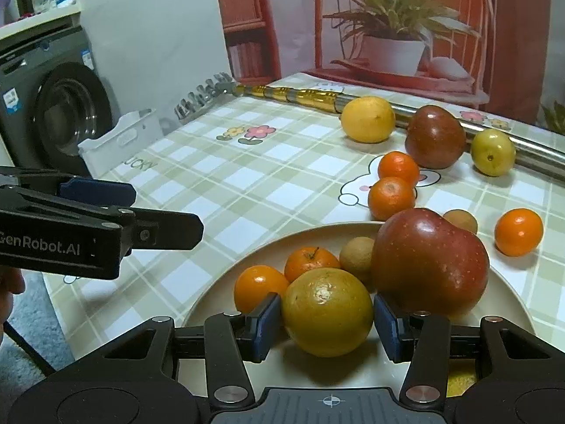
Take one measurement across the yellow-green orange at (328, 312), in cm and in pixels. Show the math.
True span: about 4.0 cm
Opposite edges: (319, 267), (337, 357)
Span in pixels = sqrt((337 - 319)^2 + (357 - 267)^2) = 92 px
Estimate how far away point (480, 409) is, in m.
0.05
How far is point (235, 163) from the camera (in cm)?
36.3
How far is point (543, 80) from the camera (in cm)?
50.3
